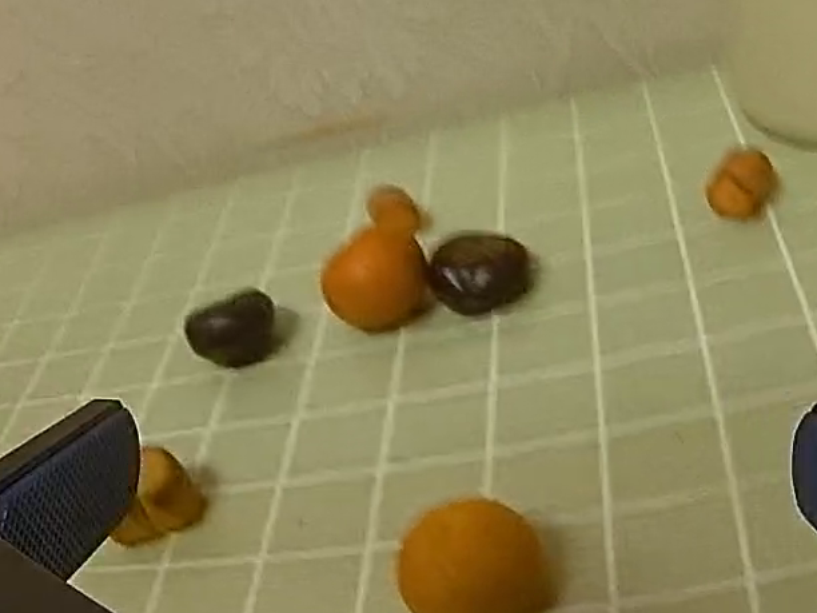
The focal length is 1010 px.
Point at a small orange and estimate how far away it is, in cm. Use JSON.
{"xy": [377, 274], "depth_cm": 37.4}
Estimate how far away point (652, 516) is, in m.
0.272
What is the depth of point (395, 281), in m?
0.375
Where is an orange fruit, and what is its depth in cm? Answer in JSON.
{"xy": [473, 576], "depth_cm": 23.9}
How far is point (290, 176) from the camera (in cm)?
52.9
